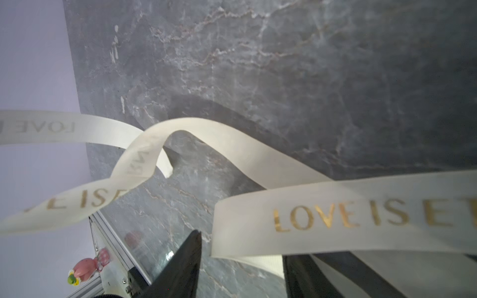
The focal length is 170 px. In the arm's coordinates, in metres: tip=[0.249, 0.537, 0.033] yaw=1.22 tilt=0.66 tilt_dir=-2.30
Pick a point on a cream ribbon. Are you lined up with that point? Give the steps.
Cream ribbon: at (272, 169)
Going straight down, the gripper lands at: (254, 221)
Error right in the picture ≈ 0.011 m
Error up in the picture ≈ 0.037 m
Picture right, in the arm's axes = (cos(yaw), sin(yaw)) = (cos(1.22), sin(1.22)) = (0.344, 0.939)
Picture up, in the arm's axes = (-sin(yaw), cos(yaw)) = (-0.939, 0.344)
Move = error right × picture right + error up × picture up = 0.011 × (0.344, 0.939) + 0.037 × (-0.939, 0.344) = (-0.031, 0.023) m
Goal = tip + move = (0.249, 0.537) + (-0.031, 0.023) = (0.218, 0.560) m
Distance to move = √((-0.031)² + 0.023²) = 0.039 m
Lined up (within 0.02 m)? 0.039 ≥ 0.02, so no
